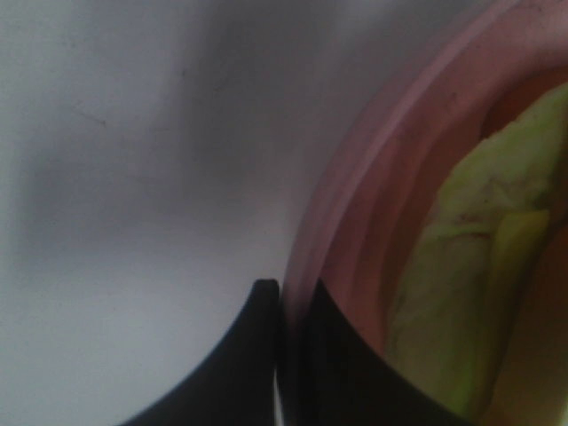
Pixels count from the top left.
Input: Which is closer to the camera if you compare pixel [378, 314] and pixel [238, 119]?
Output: That would be pixel [378, 314].
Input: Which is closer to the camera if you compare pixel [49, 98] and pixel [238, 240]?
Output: That would be pixel [49, 98].
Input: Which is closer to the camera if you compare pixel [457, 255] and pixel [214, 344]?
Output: That would be pixel [457, 255].
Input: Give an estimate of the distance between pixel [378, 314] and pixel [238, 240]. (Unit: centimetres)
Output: 7.1 centimeters or so.
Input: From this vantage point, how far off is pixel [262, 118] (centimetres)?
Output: The camera is 16.4 centimeters from pixel [262, 118].
